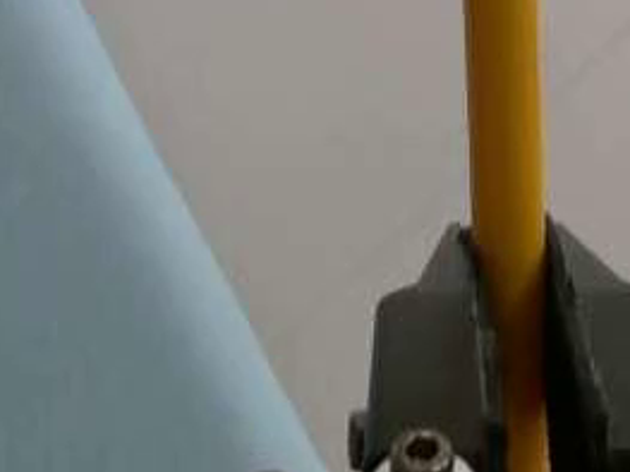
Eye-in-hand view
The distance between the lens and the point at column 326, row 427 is 24.1 in.
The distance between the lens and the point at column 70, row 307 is 20.1 in.
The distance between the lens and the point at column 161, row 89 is 26.3 in.
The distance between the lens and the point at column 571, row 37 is 26.0 in.
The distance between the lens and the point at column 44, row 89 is 21.8 in.
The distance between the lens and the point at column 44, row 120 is 21.5 in.
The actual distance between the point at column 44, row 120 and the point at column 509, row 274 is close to 18.8 in.
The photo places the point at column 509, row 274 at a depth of 4.7 in.
